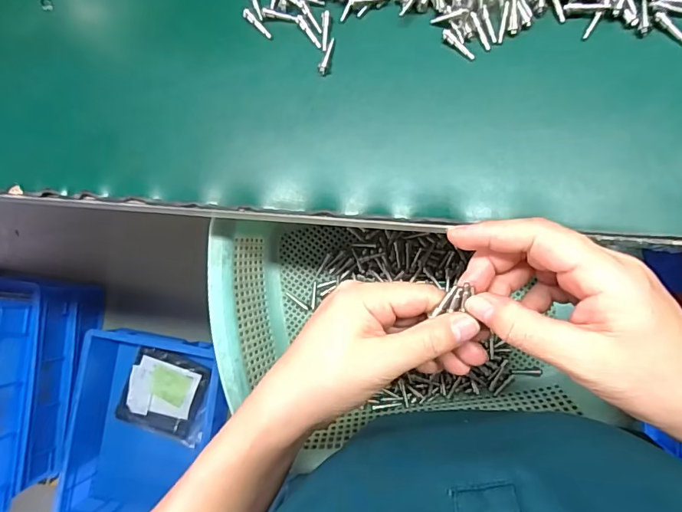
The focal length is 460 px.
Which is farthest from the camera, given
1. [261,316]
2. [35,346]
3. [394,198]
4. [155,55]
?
[35,346]

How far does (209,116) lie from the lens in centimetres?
30.1

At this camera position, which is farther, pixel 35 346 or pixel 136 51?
pixel 35 346

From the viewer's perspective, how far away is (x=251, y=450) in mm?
242

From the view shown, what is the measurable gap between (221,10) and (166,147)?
0.315 ft

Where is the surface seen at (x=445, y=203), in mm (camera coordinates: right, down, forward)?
(62, -31, 274)

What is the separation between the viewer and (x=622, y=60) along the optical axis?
0.884 ft

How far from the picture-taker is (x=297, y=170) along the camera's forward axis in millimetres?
288

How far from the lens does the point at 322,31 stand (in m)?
0.29

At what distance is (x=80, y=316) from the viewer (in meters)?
1.01

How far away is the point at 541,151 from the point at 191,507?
28.3 cm

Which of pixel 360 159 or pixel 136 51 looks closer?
pixel 360 159

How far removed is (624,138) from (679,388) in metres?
0.14

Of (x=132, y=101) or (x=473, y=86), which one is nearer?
(x=473, y=86)

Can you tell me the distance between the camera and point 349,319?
242mm

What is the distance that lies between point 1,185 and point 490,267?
320 millimetres

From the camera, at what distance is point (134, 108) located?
310 millimetres

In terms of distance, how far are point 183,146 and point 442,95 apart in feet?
0.55

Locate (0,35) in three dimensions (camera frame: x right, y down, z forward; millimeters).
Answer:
(-240, -155, 327)

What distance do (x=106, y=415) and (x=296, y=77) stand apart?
40.95 inches

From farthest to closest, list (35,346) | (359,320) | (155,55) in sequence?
(35,346) > (155,55) > (359,320)

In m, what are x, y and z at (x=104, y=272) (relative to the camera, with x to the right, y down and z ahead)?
(-0.557, 0.039, 1.093)

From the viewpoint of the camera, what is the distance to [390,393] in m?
0.40
